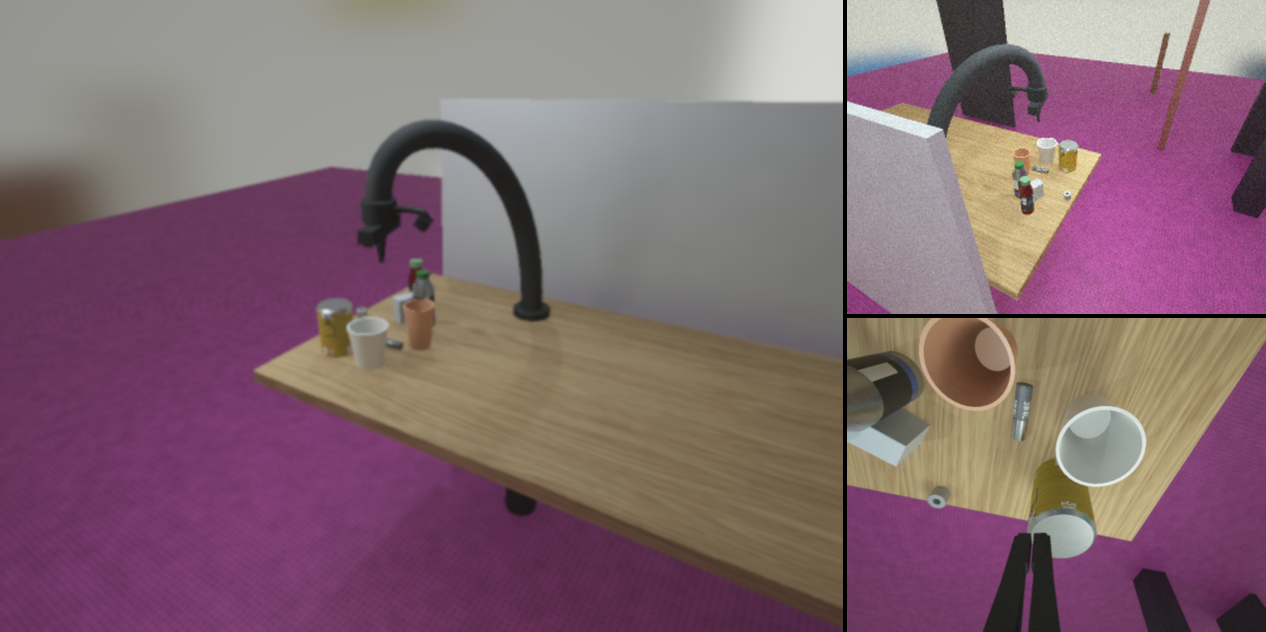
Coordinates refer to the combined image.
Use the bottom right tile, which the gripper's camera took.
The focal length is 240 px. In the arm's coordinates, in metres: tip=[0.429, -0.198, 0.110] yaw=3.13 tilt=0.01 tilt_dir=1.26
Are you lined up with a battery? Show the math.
Battery: at (1021, 411)
Spot straight below the gripper: (1045, 403)
Gap right in the image ≈ -0.027 m
Gap up in the image ≈ -0.002 m
Image right, in the arm's axes = (cos(yaw), sin(yaw)) = (cos(3.13), sin(3.13)) = (-1.000, 0.012)
Image up, in the arm's axes = (-sin(yaw), cos(yaw)) = (-0.012, -1.000)
Move = gap right * image right + gap up * image up = -0.027 * (-1.000, 0.012) + (-0.002) * (-0.012, -1.000) = (0.027, 0.002) m
Goal = tip + move = (0.429, -0.198) + (0.027, 0.002) = (0.456, -0.196) m
Length of the move = sqrt(0.027^2 + 0.002^2) = 0.027 m
Lined up (within 0.02 m)? 0.027 >= 0.02, so no
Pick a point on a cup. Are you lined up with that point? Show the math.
Cup: at (1099, 441)
Spot straight below the gripper: (1045, 403)
Gap right in the image ≈ 0.065 m
Gap up in the image ≈ -0.042 m
Image right, in the arm's axes = (cos(yaw), sin(yaw)) = (cos(3.13), sin(3.13)) = (-1.000, 0.012)
Image up, in the arm's axes = (-sin(yaw), cos(yaw)) = (-0.012, -1.000)
Move = gap right * image right + gap up * image up = 0.065 * (-1.000, 0.012) + (-0.042) * (-0.012, -1.000) = (-0.064, 0.043) m
Goal = tip + move = (0.429, -0.198) + (-0.064, 0.043) = (0.365, -0.155) m
Length of the move = sqrt((-0.064)^2 + 0.043^2) = 0.077 m
Lined up (within 0.02 m)? 0.077 >= 0.02, so no
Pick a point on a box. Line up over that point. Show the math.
Box: at (891, 436)
Spot straight below the gripper: (1045, 403)
Gap right in the image ≈ -0.154 m
Gap up in the image ≈ -0.014 m
Image right, in the arm's axes = (cos(yaw), sin(yaw)) = (cos(3.13), sin(3.13)) = (-1.000, 0.012)
Image up, in the arm's axes = (-sin(yaw), cos(yaw)) = (-0.012, -1.000)
Move = gap right * image right + gap up * image up = -0.154 * (-1.000, 0.012) + (-0.014) * (-0.012, -1.000) = (0.154, 0.012) m
Goal = tip + move = (0.429, -0.198) + (0.154, 0.012) = (0.583, -0.186) m
Length of the move = sqrt(0.154^2 + 0.012^2) = 0.154 m
Already lined up (within 0.02 m)? 0.154 >= 0.02, so no
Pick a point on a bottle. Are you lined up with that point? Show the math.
Bottle: at (880, 387)
Spot straight below the gripper: (1045, 403)
Gap right in the image ≈ -0.135 m
Gap up in the image ≈ 0.037 m
Image right, in the arm's axes = (cos(yaw), sin(yaw)) = (cos(3.13), sin(3.13)) = (-1.000, 0.012)
Image up, in the arm's axes = (-sin(yaw), cos(yaw)) = (-0.012, -1.000)
Move = gap right * image right + gap up * image up = -0.135 * (-1.000, 0.012) + 0.037 * (-0.012, -1.000) = (0.135, -0.039) m
Goal = tip + move = (0.429, -0.198) + (0.135, -0.039) = (0.564, -0.237) m
Length of the move = sqrt(0.135^2 + (-0.039)^2) = 0.141 m
Lined up (within 0.02 m)? 0.141 >= 0.02, so no
